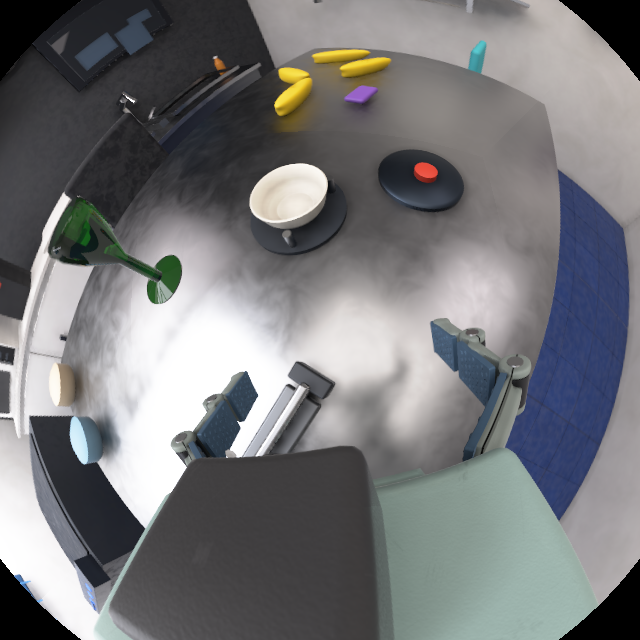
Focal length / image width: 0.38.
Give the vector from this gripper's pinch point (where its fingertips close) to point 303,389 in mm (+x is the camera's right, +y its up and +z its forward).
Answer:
(-31, -43, 78)

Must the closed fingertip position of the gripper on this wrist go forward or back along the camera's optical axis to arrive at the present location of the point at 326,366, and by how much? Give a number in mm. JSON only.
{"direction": "forward", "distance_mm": 113}

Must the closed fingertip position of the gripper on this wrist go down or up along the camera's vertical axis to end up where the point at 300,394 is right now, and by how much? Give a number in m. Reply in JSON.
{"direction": "down", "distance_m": 0.048}

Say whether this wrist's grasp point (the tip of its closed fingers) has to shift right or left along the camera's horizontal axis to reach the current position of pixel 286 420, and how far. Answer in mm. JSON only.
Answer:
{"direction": "left", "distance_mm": 50}

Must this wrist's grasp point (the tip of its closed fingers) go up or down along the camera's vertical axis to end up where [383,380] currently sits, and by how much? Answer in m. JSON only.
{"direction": "down", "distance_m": 0.039}

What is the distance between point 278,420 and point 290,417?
14mm

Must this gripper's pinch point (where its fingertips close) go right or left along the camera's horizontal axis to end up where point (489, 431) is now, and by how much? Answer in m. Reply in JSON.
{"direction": "right", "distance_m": 0.040}

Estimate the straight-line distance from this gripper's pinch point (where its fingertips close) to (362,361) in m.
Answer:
0.113

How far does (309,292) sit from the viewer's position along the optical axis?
30.6cm

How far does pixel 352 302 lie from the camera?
292mm

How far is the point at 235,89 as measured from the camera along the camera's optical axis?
1142 mm

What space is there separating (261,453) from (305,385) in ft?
0.319

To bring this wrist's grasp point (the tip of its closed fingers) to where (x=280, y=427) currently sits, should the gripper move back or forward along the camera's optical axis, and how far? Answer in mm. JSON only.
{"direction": "forward", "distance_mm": 73}

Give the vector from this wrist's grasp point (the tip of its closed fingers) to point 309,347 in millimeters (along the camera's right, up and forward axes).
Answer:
(-27, -3, 122)

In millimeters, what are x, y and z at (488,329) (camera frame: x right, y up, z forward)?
(211, -12, 250)

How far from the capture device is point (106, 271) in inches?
17.08

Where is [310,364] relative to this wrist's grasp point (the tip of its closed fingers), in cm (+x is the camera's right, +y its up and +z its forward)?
(-2.5, -2.3, 11.7)

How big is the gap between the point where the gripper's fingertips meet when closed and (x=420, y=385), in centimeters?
14.2

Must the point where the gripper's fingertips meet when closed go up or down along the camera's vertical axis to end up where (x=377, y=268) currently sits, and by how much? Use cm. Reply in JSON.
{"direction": "up", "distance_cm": 9.6}
